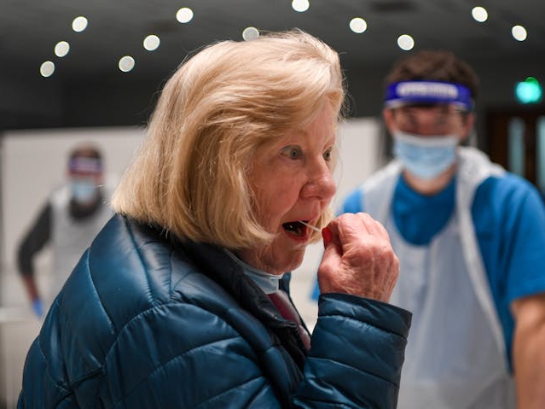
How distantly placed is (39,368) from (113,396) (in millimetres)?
115

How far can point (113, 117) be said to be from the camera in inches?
63.3

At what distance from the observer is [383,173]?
5.54 feet

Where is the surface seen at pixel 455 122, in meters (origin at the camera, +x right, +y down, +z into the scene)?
(0.38, -0.17, 1.61)

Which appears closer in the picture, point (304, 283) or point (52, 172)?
point (304, 283)

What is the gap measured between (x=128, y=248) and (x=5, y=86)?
916mm

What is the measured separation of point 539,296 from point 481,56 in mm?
861

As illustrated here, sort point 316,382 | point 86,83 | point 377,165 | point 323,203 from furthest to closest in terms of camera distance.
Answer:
point 377,165 > point 86,83 > point 323,203 > point 316,382

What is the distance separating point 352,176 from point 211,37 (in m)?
0.76

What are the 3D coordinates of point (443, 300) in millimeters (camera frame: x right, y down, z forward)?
(340, 189, 1555)

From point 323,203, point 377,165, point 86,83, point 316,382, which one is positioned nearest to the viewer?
point 316,382

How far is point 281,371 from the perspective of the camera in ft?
2.23

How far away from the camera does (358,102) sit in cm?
190

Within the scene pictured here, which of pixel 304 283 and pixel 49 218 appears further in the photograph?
pixel 49 218

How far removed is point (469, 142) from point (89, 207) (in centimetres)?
101

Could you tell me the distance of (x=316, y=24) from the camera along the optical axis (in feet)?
4.76

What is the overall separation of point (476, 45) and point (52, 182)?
3.82 feet

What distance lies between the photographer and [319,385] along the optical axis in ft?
2.19

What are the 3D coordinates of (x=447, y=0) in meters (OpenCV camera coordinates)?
(0.39, -0.45, 1.74)

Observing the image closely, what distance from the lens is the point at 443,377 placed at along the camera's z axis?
1.57m

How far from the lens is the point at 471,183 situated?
61.8 inches

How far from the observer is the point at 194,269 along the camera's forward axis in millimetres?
713

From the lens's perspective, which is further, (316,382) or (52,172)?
(52,172)
